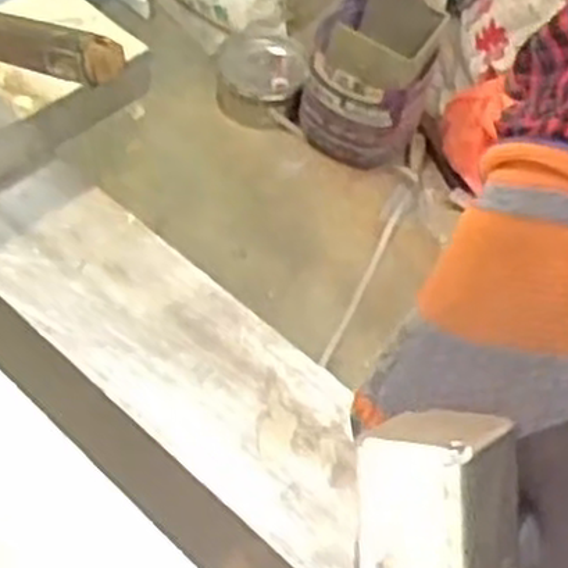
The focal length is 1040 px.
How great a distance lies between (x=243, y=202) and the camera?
5.260ft

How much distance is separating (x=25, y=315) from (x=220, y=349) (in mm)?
113

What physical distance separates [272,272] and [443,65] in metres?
0.510

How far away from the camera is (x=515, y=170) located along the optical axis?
32.5 centimetres

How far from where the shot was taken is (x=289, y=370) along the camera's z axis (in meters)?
0.586

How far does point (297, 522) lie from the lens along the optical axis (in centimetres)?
53.3

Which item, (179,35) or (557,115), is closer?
(557,115)

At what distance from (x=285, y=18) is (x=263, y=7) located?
62 millimetres

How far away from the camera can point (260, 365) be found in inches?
23.03

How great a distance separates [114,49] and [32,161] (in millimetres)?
141

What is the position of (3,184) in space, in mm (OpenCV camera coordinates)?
(-180, -64, 658)

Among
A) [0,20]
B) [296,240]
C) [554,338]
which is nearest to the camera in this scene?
[554,338]

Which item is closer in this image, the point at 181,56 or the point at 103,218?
the point at 103,218

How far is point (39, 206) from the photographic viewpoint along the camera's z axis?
63.9 centimetres

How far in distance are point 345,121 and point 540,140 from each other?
1353 millimetres

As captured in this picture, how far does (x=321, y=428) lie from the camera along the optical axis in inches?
22.39

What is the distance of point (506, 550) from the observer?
0.283 metres

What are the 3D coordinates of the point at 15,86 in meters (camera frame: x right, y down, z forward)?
(-0.168, -0.124, 0.641)

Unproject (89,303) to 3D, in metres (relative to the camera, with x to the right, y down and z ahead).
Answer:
(-0.113, 0.011, 0.600)

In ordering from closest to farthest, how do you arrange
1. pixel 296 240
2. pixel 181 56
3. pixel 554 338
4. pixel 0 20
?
pixel 554 338 < pixel 0 20 < pixel 296 240 < pixel 181 56

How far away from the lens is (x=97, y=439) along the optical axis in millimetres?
591

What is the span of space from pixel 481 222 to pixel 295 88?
1351mm

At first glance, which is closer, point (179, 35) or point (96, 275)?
point (96, 275)
